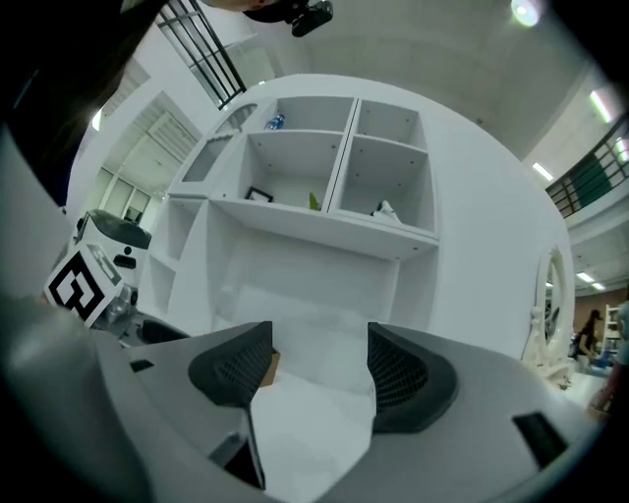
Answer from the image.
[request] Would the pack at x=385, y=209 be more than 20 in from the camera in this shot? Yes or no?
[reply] no
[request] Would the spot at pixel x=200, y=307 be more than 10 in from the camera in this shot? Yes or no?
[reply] yes
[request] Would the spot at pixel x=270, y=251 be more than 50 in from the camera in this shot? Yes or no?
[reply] no
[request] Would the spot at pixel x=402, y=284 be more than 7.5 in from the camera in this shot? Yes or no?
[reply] yes
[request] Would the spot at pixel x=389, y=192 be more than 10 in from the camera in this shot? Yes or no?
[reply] yes
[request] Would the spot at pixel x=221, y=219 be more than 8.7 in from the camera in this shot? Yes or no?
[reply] yes
